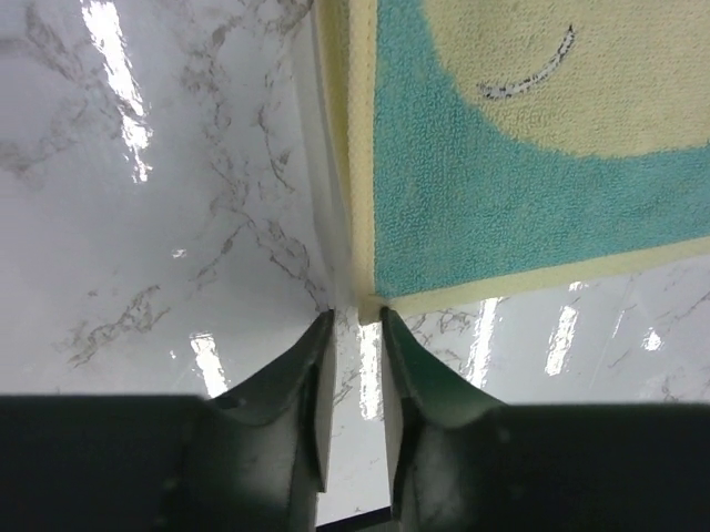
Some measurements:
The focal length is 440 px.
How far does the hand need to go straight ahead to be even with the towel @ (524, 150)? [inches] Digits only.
1.3
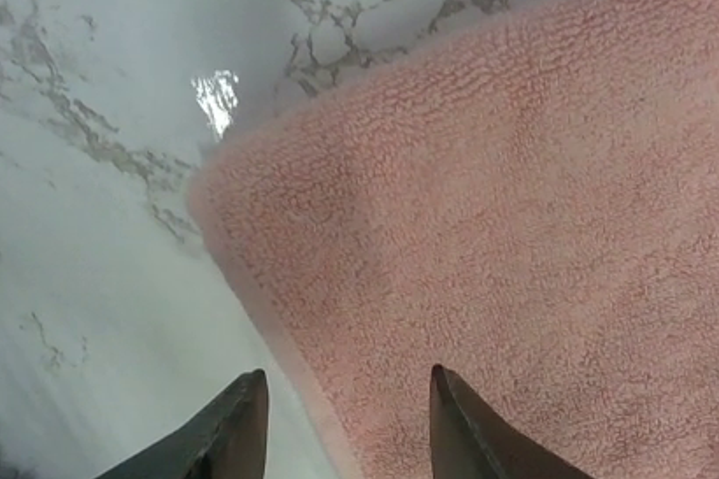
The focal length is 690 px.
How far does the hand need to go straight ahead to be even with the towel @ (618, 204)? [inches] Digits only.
1.7
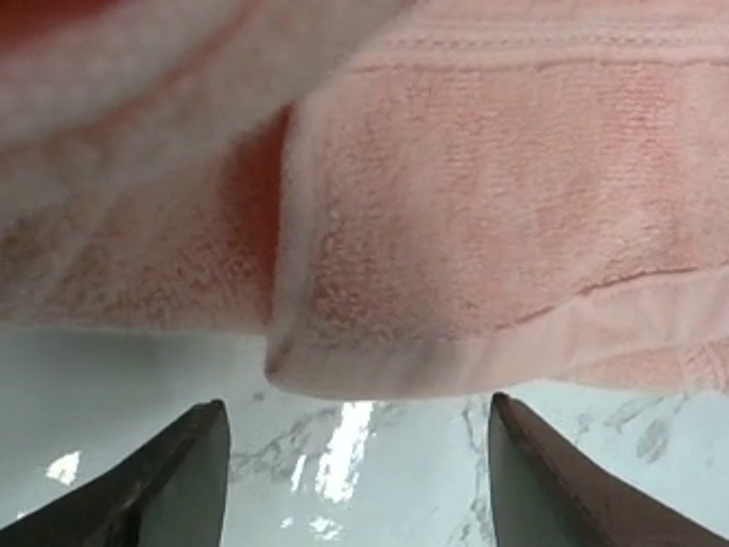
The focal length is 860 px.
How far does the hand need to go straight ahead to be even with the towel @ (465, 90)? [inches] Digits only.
1.7
